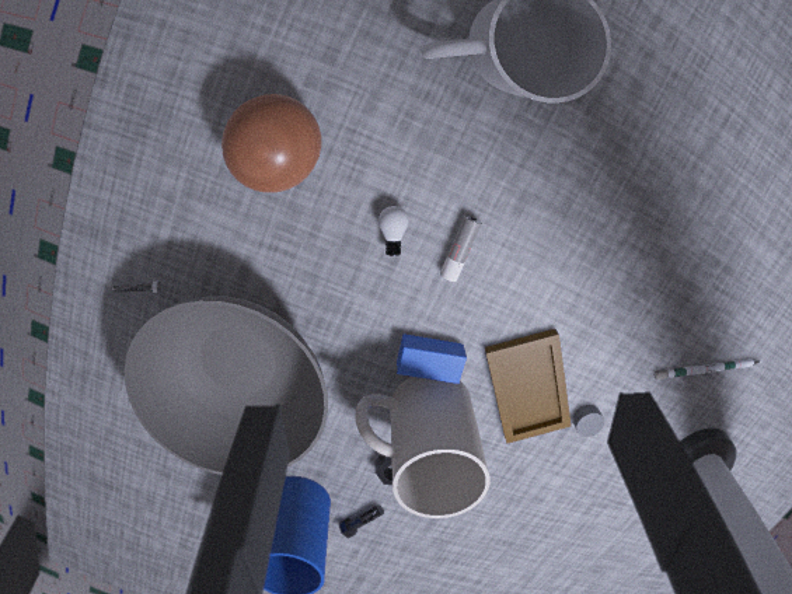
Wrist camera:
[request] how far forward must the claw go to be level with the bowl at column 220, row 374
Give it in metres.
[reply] 0.290m
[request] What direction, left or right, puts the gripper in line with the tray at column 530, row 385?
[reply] right
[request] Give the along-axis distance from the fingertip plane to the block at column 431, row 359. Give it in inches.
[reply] 10.8in
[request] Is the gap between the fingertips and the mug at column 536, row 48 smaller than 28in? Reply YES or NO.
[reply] YES
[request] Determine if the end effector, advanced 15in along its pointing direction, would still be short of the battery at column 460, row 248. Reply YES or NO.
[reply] NO
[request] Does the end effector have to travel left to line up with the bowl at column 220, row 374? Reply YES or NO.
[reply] YES
